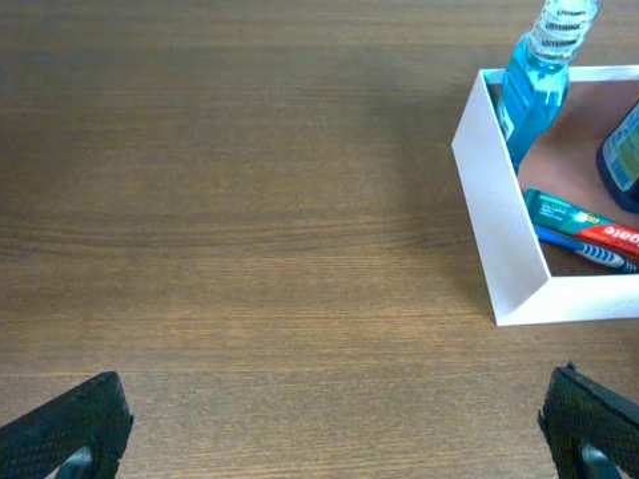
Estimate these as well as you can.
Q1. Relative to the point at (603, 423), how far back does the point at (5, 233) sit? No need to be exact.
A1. 32 centimetres

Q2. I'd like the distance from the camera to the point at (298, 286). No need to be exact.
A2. 36 centimetres

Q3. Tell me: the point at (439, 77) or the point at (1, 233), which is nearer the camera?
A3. The point at (1, 233)

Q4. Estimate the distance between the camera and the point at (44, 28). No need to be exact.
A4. 53 centimetres

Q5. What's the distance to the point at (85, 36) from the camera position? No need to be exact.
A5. 52 centimetres

